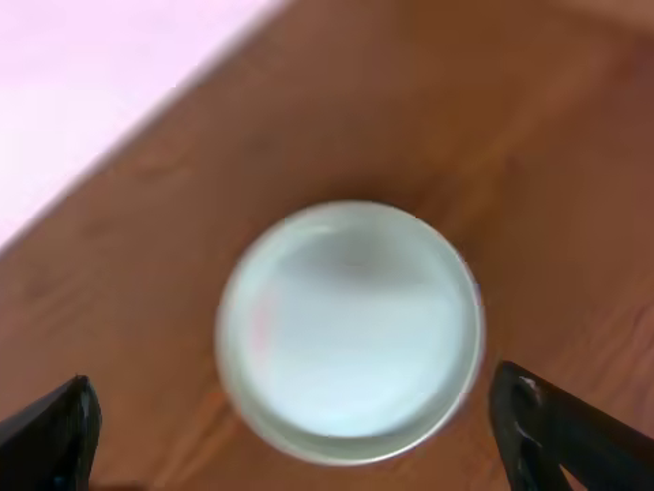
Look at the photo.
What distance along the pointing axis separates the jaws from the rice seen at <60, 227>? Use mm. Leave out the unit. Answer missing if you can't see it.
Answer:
missing
